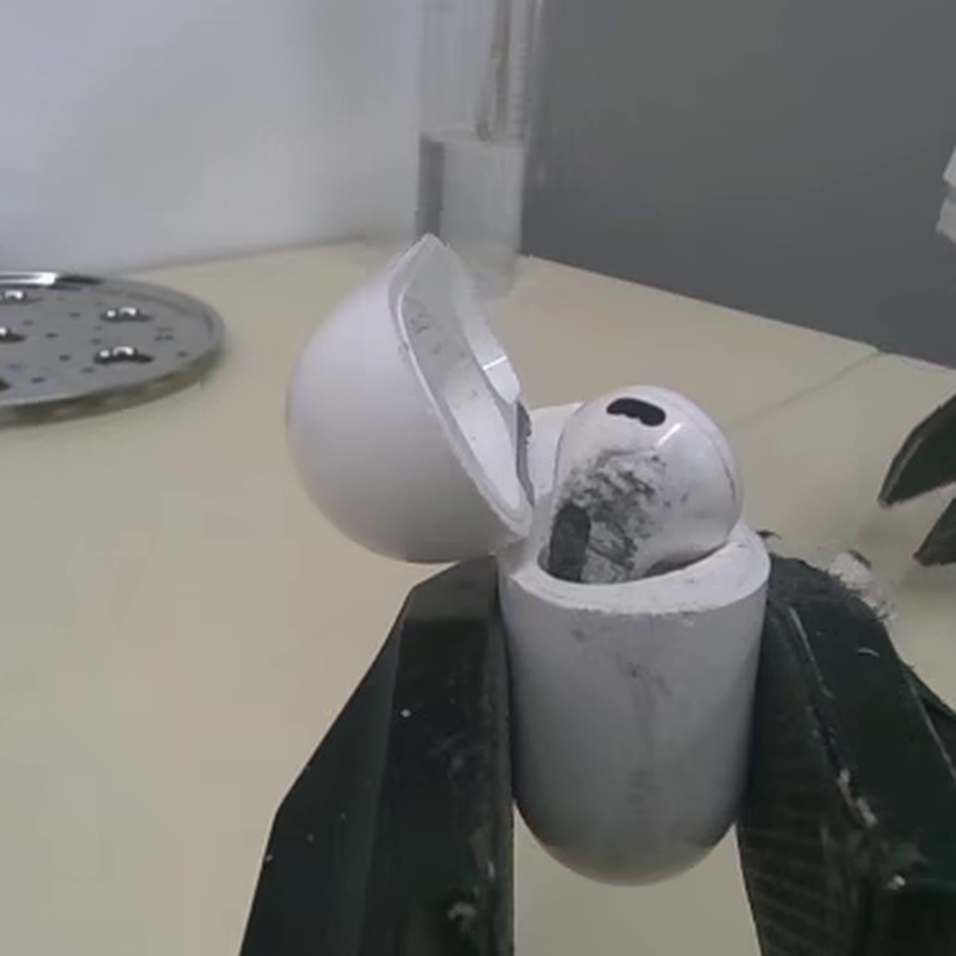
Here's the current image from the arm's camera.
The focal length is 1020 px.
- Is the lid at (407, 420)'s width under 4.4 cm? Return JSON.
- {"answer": true}
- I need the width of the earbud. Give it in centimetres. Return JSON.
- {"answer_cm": 1.4}
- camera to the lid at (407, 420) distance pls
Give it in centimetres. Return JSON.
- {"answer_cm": 7.3}
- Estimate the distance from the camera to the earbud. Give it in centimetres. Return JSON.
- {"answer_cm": 7.3}
